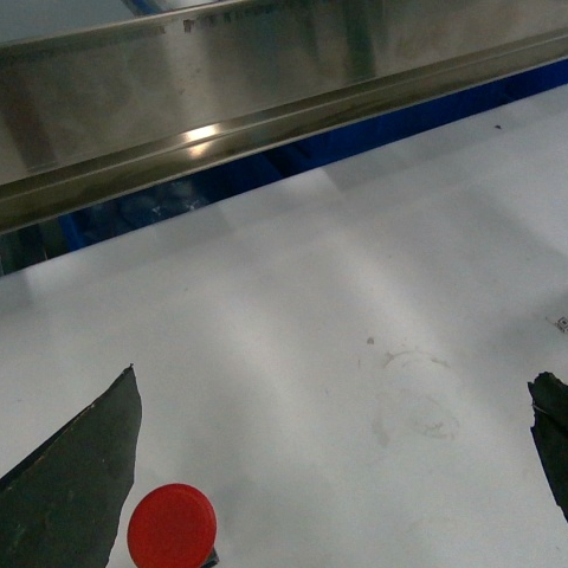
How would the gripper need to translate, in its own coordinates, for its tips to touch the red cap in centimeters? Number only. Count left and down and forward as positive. (5.9, 12.0, 5.0)
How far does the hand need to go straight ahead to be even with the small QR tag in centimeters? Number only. 22.6
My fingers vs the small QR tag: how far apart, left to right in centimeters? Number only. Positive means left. -20.8
